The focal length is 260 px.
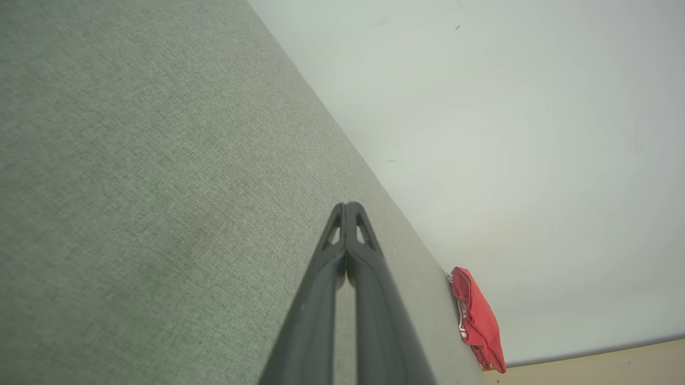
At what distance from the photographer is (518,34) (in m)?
0.462

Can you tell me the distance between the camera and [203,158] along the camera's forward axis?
0.644ft

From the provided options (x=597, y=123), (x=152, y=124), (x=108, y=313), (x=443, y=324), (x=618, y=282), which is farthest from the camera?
(x=618, y=282)

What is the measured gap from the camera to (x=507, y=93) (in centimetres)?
52.6

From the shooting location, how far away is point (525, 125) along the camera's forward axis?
56.1 cm

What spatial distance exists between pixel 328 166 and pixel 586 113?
0.579m

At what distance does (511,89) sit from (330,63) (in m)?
0.374

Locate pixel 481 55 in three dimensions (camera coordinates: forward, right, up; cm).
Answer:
(49.0, 26.7, 28.5)

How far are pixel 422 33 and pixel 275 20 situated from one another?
280 millimetres

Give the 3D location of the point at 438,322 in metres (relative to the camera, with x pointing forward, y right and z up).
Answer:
(0.445, 0.164, -0.207)

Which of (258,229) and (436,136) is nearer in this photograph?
(258,229)

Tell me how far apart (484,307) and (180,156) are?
647mm

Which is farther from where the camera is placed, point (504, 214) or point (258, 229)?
point (504, 214)

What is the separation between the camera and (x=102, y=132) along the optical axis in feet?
0.484

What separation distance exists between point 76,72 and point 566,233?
1009 mm

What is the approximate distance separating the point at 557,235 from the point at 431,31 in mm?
673

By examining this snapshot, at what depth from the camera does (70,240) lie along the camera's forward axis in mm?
122

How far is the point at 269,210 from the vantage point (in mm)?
231

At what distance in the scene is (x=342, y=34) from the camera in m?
0.493

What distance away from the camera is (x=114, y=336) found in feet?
0.401

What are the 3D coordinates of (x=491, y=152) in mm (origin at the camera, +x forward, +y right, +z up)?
(609, 351, 121)

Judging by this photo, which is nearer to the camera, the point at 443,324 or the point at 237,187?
the point at 237,187

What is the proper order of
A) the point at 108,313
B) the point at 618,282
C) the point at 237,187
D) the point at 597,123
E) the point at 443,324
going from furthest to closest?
the point at 618,282 > the point at 597,123 > the point at 443,324 > the point at 237,187 > the point at 108,313
